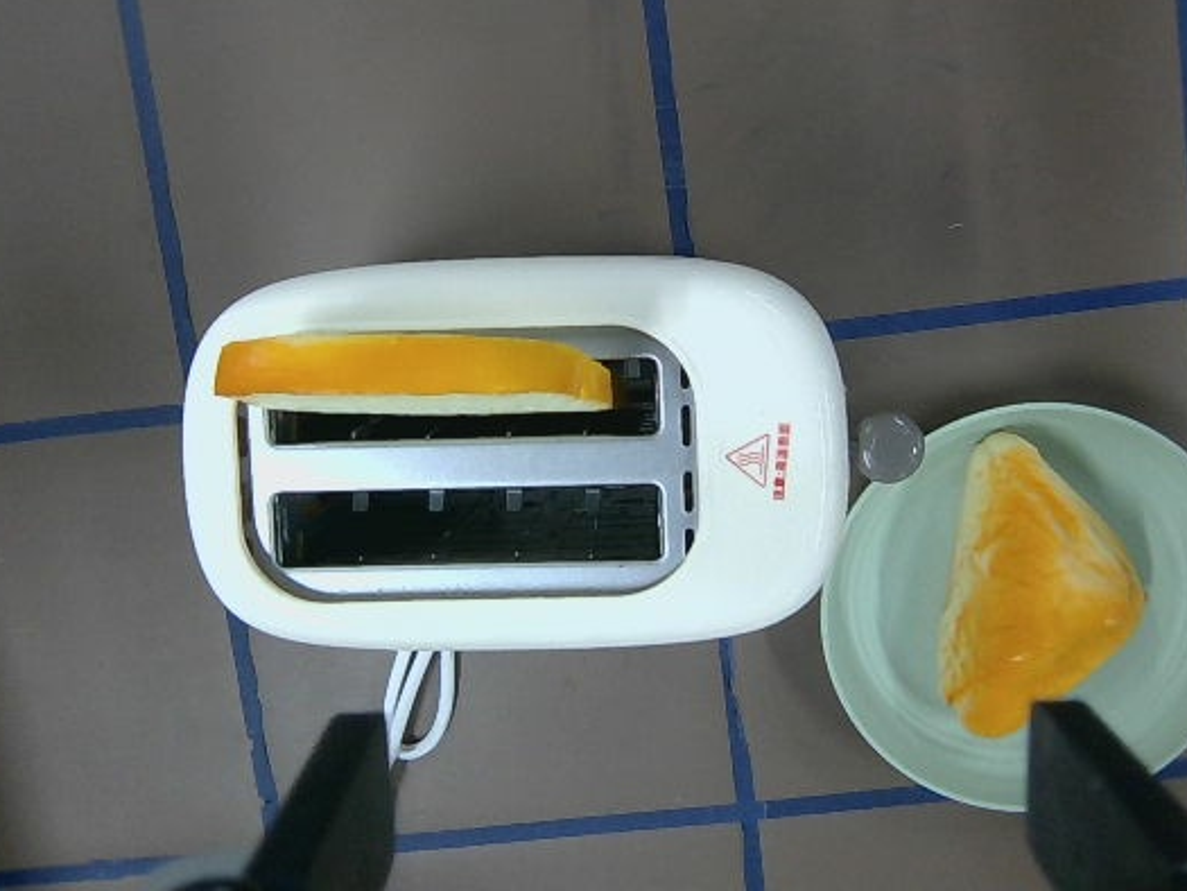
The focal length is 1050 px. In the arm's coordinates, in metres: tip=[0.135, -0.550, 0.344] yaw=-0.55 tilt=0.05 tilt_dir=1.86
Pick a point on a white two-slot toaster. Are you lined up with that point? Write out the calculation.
White two-slot toaster: at (677, 516)
Spot straight below the gripper: (684, 480)
Offset right in the picture ≈ -0.002 m
Offset up in the picture ≈ -0.012 m
Picture right, in the arm's axes = (cos(yaw), sin(yaw)) = (cos(-0.55), sin(-0.55)) = (0.853, -0.523)
Picture up, in the arm's axes = (-sin(yaw), cos(yaw)) = (0.523, 0.853)
Move = offset right × picture right + offset up × picture up = -0.002 × (0.853, -0.523) + (-0.012) × (0.523, 0.853) = (-0.008, -0.009) m
New position = tip + move = (0.135, -0.550) + (-0.008, -0.009) = (0.127, -0.559) m
Distance to move = √((-0.008)² + (-0.009)²) = 0.012 m
Lined up (within 0.02 m)? 0.012 < 0.02, so yes
